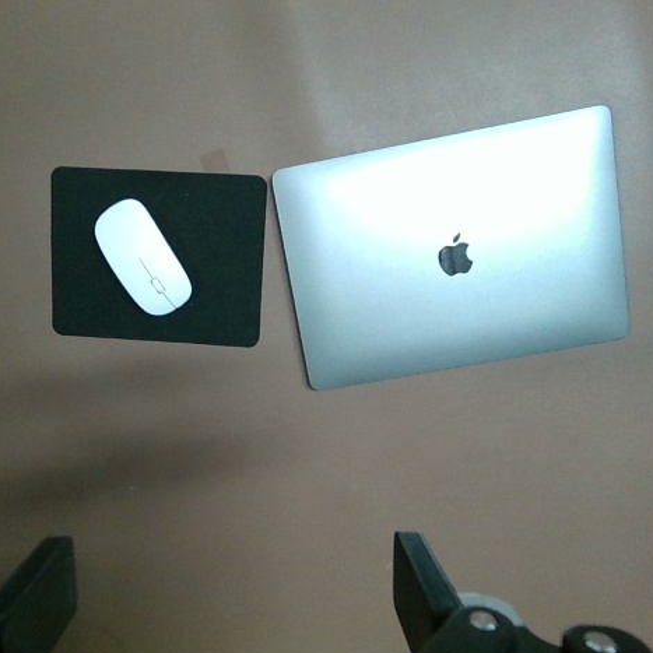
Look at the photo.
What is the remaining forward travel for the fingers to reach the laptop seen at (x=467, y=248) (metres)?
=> roughly 0.344 metres
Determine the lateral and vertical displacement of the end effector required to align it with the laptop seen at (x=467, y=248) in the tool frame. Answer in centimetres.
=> 19.0 centimetres right; 11.8 centimetres up
